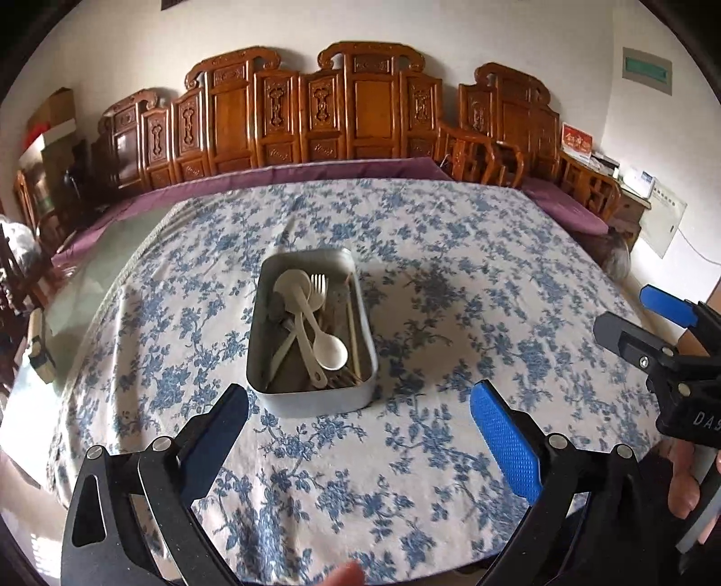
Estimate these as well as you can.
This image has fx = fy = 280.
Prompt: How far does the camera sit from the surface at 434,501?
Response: Around 198 millimetres

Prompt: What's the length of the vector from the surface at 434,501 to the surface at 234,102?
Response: Around 1567 millimetres

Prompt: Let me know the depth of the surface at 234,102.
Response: Around 977 millimetres

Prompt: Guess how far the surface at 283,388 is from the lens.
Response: Around 280 millimetres

